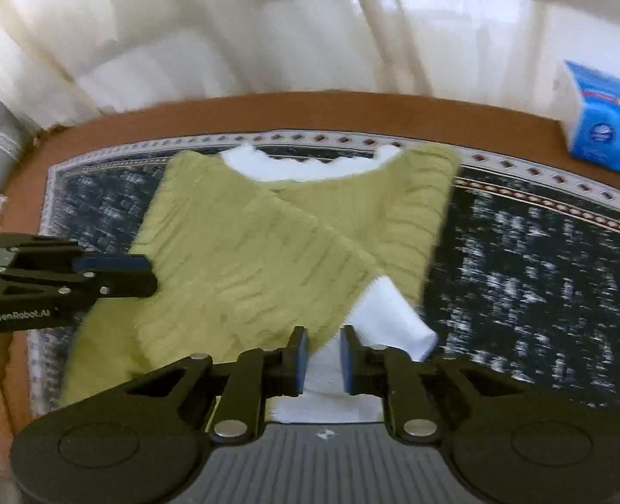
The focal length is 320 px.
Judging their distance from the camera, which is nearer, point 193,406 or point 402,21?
point 193,406

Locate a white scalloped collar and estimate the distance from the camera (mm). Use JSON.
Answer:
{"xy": [300, 166], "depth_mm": 247}

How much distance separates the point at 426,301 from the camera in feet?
0.56

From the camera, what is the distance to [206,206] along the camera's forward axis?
235 millimetres

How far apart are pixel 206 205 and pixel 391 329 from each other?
164mm

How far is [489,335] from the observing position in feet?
0.48

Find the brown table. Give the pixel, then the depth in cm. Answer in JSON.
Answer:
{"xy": [360, 105], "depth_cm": 29.1}

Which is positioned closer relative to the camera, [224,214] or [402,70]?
[224,214]

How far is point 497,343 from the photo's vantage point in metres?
0.14

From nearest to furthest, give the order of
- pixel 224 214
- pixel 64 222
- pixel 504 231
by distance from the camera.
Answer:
1. pixel 504 231
2. pixel 224 214
3. pixel 64 222

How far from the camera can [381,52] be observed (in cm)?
26.9

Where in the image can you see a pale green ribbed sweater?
[273, 244]

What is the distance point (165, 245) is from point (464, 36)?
31.2cm

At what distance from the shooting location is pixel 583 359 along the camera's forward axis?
0.12 m

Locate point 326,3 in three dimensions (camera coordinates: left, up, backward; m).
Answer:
(-0.013, 0.233, -0.239)

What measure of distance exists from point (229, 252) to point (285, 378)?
13.6 centimetres

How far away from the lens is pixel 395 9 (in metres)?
0.22

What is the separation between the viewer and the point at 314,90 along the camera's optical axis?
1.113 feet

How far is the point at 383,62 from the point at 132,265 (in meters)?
0.29

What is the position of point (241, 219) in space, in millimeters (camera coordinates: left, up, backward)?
(47, 22, -219)

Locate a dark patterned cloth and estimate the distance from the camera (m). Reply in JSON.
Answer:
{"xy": [533, 279], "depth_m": 0.156}
